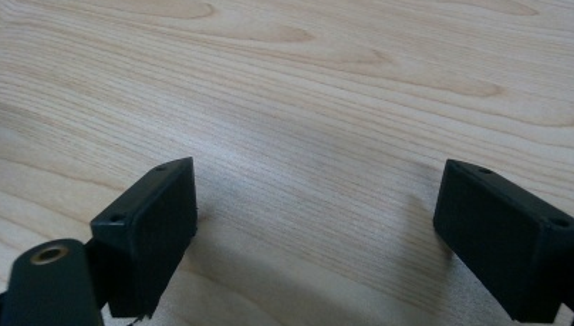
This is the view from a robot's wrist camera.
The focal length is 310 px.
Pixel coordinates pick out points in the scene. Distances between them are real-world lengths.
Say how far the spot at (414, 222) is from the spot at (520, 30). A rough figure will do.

0.11 m

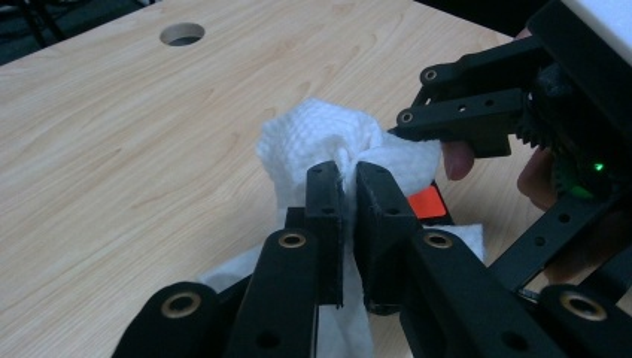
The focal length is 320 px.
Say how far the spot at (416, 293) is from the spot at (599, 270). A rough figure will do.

0.06 m

